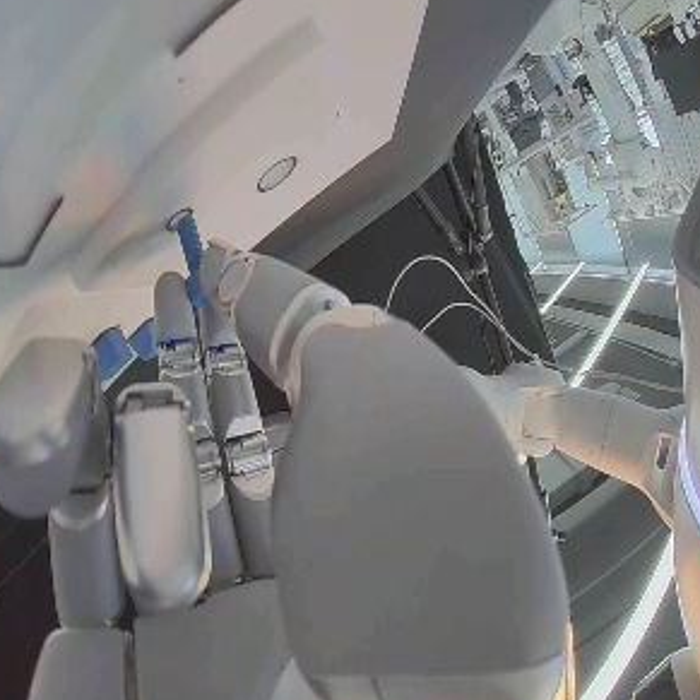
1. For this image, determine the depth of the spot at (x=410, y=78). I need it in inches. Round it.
6 inches.
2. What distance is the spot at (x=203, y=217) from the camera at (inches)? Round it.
5 inches.
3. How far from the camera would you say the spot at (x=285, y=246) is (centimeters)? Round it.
33 centimeters.
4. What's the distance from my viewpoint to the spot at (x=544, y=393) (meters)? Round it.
0.43 meters.
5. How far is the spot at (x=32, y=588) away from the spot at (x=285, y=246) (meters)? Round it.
0.82 meters.
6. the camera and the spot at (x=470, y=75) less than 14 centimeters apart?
No.
